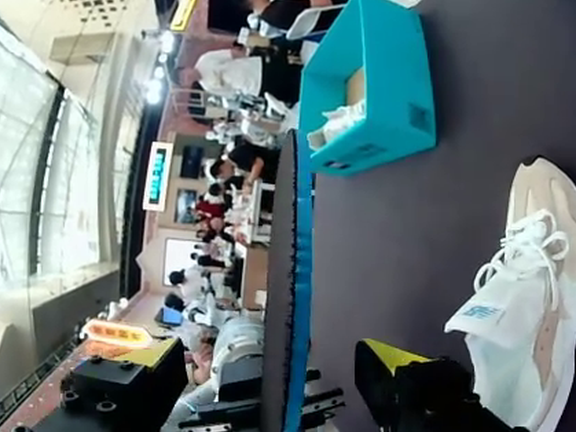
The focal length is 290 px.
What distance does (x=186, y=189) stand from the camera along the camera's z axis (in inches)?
258.75

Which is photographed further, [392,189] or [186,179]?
[186,179]

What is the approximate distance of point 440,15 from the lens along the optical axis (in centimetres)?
38.1

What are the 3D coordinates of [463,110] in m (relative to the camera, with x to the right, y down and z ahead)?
(0.267, -0.163, 0.360)

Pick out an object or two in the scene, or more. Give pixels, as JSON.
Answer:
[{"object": "insole", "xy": [286, 297]}]

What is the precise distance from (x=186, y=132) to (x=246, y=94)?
4.531 metres

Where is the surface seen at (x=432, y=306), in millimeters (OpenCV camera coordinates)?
(226, 135, 394)

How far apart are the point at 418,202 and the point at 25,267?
20.291 ft

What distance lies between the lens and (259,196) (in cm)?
278.3

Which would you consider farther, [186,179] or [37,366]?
[186,179]

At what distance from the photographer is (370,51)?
396mm

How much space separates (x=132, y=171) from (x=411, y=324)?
7215mm

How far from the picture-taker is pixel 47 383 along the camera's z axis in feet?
8.417

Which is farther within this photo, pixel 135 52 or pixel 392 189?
pixel 135 52

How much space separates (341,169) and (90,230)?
693.0 cm

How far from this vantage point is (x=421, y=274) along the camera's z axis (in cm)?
43.4

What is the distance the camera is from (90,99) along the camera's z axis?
486.5 cm

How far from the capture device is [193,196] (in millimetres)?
6606
